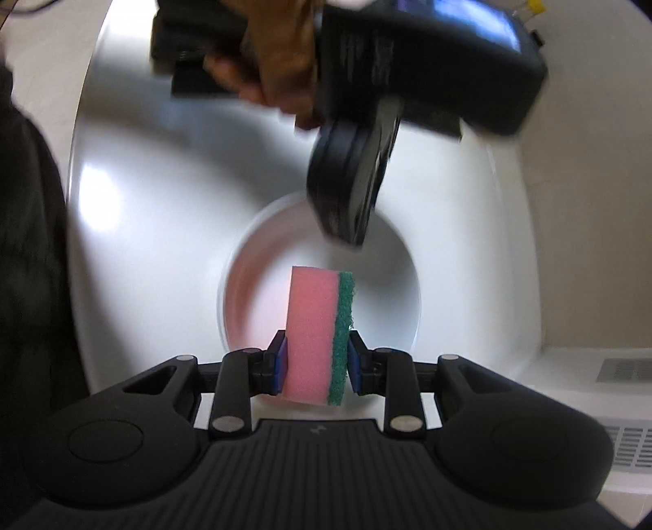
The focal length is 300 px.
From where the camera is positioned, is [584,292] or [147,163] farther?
[584,292]

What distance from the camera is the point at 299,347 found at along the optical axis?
13.3 centimetres

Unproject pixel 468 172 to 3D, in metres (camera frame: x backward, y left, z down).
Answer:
(-0.381, -0.206, -0.132)

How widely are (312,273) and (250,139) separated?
16.1 centimetres

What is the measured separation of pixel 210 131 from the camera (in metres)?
0.228

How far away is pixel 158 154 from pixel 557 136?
1.943ft

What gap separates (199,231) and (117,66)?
7.05 inches

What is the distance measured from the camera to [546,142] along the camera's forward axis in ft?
1.343

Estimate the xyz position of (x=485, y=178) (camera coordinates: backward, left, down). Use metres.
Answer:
(-0.401, -0.247, -0.132)

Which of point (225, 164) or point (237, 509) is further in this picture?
point (225, 164)

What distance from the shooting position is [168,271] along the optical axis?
211 millimetres

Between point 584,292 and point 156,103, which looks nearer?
point 156,103

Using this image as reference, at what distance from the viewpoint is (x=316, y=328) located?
136 millimetres

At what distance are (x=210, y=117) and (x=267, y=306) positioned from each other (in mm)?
167

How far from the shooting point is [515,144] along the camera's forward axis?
0.463 metres

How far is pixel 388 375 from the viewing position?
0.270ft

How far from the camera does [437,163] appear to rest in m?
0.350

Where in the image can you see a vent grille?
(633, 444)
